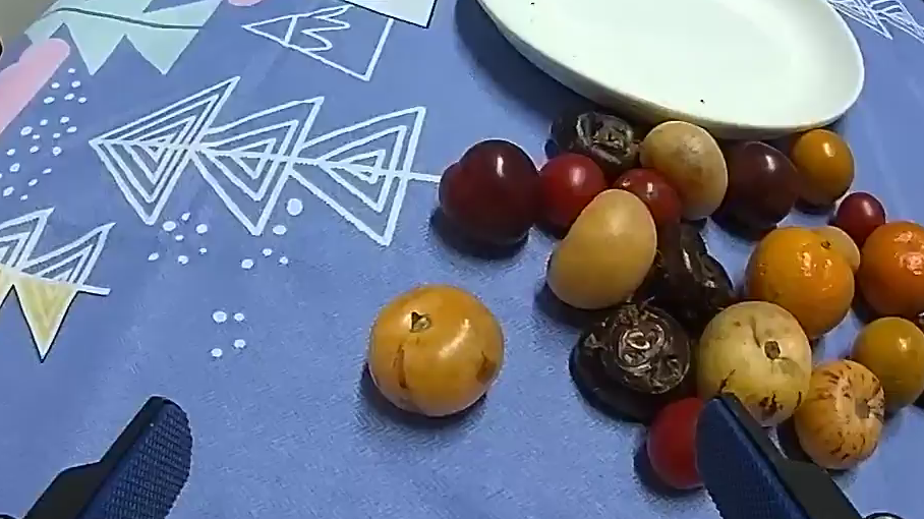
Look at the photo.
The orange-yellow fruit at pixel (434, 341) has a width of 4 cm.
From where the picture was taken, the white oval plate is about 38 cm away.
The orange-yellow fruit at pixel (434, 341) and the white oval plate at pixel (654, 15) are 29 cm apart.
